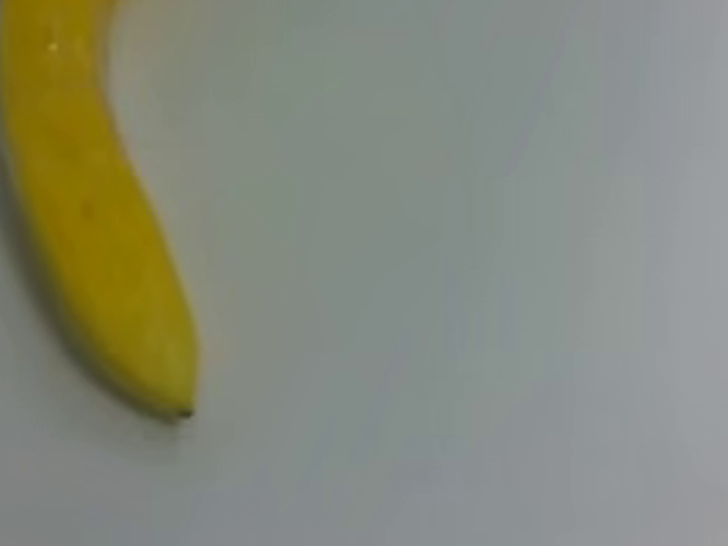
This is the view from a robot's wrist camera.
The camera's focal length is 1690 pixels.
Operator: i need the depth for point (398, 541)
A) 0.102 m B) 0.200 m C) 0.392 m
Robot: C)
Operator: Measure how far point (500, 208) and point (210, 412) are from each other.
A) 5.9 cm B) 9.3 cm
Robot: B)
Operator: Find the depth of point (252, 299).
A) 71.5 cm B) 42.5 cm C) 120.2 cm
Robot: B)
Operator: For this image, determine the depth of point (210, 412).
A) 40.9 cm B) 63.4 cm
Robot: A)
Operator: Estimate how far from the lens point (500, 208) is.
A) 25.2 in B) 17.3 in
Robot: B)
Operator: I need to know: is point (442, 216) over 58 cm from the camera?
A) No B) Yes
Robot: A)
